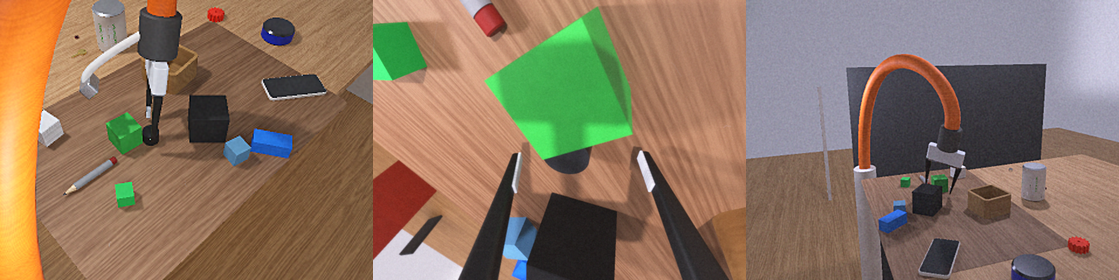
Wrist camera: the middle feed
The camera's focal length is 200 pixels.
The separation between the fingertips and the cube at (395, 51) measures 0.137 metres.
